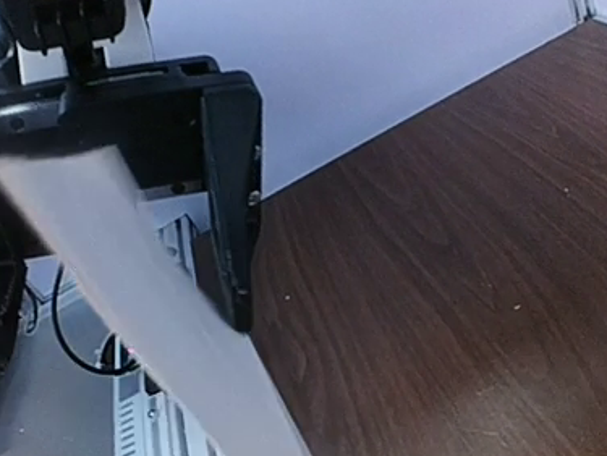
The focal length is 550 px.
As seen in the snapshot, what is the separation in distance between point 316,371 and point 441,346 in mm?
118

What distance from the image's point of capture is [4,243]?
0.17 m

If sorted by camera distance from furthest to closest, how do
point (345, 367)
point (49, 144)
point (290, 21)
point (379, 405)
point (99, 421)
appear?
point (290, 21)
point (99, 421)
point (345, 367)
point (379, 405)
point (49, 144)

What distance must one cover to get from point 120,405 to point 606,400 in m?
0.48

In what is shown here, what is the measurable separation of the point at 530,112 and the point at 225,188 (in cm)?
57.6

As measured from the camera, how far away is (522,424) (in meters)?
0.37

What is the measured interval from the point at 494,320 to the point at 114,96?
1.252ft

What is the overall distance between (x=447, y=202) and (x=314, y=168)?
0.855 ft

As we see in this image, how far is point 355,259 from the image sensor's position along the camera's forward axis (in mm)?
587

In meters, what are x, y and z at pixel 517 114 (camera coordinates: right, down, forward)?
(0.269, -0.142, 0.645)

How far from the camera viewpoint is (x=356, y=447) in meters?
0.42

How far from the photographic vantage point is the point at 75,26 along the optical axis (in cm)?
15.3

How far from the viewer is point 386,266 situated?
56.1 cm

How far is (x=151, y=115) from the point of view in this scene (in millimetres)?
181

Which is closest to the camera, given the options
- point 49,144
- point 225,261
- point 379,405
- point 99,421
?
point 225,261

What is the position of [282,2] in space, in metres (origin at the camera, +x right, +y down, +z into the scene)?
(-0.026, -0.290, 0.667)

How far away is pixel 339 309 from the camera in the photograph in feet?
1.79

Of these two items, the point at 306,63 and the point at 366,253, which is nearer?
the point at 366,253

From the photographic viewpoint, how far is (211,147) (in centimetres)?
16.9

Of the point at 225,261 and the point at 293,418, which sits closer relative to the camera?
the point at 225,261

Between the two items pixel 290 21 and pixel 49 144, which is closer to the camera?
pixel 49 144

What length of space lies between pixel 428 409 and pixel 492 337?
8.4cm

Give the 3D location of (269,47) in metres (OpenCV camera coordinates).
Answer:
(-0.044, -0.236, 0.694)
